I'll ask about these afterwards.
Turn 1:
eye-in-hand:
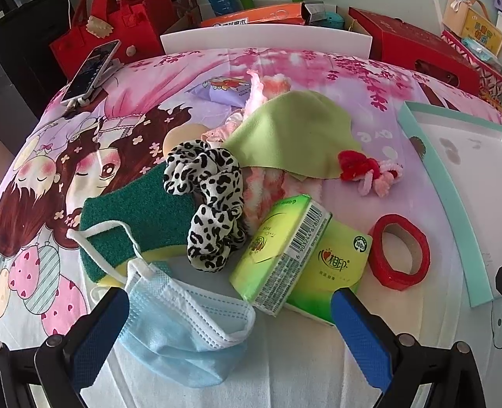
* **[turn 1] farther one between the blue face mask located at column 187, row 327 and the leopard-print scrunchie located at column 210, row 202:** leopard-print scrunchie
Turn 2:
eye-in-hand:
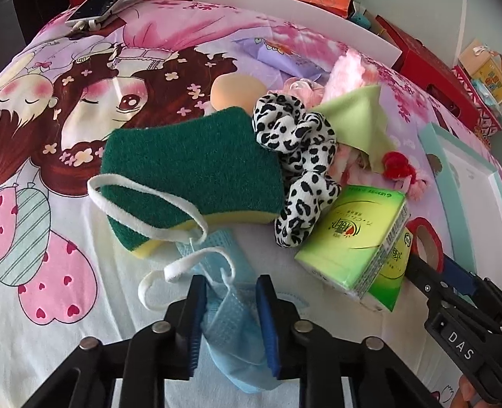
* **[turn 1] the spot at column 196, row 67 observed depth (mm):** 322
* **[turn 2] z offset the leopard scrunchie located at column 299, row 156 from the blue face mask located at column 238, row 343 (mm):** 38
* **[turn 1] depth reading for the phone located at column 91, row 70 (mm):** 316
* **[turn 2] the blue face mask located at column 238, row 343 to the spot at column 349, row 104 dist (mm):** 146
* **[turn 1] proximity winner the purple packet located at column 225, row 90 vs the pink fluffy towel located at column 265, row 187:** pink fluffy towel
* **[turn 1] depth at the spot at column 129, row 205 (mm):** 159
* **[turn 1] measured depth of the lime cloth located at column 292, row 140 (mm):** 158
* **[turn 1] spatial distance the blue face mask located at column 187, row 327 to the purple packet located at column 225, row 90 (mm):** 233
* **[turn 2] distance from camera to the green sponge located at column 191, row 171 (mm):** 121
